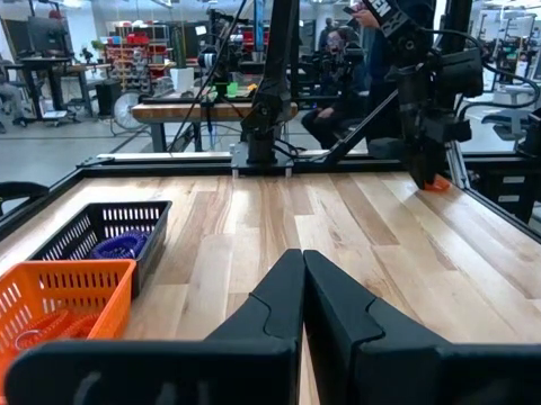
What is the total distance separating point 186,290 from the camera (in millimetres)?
395

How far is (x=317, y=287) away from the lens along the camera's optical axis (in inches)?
3.24

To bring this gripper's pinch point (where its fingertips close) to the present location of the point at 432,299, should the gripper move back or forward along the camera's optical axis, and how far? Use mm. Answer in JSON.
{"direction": "forward", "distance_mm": 265}

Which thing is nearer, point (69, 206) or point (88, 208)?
point (88, 208)

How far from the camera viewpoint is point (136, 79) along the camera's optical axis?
3.182 meters

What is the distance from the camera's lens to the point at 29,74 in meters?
3.708

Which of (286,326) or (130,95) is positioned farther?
(130,95)

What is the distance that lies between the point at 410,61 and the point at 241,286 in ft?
1.496

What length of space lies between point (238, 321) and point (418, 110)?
2.053 feet

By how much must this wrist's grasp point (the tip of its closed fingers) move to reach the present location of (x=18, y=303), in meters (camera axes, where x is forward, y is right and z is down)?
(0.224, -0.242, 0.072)

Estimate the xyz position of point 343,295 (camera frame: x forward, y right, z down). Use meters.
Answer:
(0.075, 0.015, 0.019)

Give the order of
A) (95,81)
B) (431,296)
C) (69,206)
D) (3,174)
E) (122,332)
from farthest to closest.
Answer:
1. (95,81)
2. (3,174)
3. (69,206)
4. (431,296)
5. (122,332)

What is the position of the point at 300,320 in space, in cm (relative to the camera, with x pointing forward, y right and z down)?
(6.6, 0.5, 2.1)

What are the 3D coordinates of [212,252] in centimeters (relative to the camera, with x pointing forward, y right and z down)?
(46.9, -7.4, 6.4)

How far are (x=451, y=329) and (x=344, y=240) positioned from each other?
187 millimetres

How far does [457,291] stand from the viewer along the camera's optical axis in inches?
15.21

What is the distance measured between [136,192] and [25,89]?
4.069 metres

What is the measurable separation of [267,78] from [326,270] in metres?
0.645

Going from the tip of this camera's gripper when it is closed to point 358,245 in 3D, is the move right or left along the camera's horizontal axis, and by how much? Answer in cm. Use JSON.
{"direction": "right", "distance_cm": 10.5}

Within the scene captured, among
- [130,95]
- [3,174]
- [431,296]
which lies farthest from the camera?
[130,95]

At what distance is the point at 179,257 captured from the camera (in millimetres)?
461

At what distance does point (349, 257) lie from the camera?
454 millimetres

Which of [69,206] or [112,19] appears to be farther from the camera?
[112,19]

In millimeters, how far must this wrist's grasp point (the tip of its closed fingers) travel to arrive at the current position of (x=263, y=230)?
416

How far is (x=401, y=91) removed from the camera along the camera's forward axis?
2.026ft

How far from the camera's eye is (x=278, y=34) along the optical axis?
652 mm

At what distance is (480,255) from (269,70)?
46.8 centimetres
